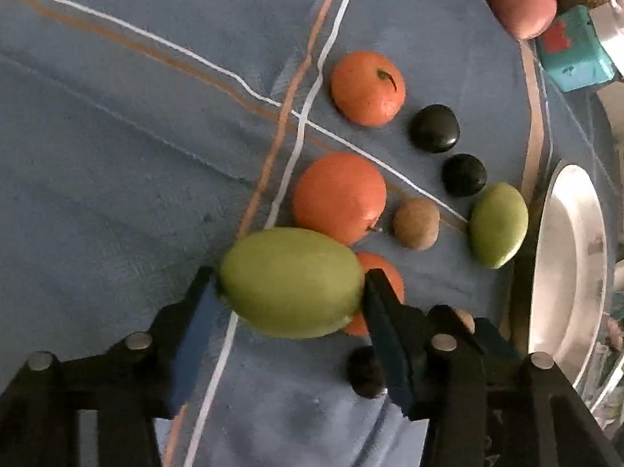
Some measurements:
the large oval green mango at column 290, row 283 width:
0.049 metres.
